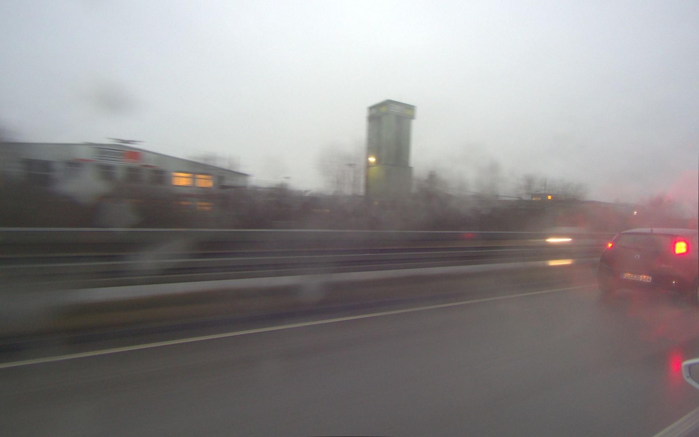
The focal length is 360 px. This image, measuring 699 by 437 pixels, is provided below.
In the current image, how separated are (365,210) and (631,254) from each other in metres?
19.8

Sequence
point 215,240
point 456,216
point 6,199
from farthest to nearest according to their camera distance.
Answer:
point 456,216, point 6,199, point 215,240

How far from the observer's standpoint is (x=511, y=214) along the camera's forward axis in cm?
3223

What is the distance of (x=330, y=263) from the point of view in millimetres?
6405

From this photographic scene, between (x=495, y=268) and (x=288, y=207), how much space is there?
572 inches

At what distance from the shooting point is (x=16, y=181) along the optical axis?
15254mm

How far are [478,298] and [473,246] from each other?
2.95 meters

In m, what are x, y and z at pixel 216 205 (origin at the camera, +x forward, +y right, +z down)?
(19.38, -7.31, -0.83)

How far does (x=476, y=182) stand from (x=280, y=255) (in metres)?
29.9

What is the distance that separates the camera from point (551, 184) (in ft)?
132

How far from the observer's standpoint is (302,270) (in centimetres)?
612

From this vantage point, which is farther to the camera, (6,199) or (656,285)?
(6,199)

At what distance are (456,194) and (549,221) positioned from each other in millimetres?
12465

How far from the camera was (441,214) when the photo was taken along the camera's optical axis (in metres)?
29.1

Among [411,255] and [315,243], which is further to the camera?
[411,255]

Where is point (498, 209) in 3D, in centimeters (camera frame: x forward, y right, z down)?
(3231, 1316, -103)

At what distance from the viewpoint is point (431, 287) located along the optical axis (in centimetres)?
727

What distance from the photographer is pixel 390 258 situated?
7.11 m

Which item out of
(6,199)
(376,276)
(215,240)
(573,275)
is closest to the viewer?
(215,240)

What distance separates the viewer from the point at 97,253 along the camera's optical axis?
17.3 feet

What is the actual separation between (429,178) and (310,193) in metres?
9.96

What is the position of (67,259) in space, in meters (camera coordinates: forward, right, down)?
(4.76, -3.78, 0.49)

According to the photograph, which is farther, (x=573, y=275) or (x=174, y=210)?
(x=174, y=210)
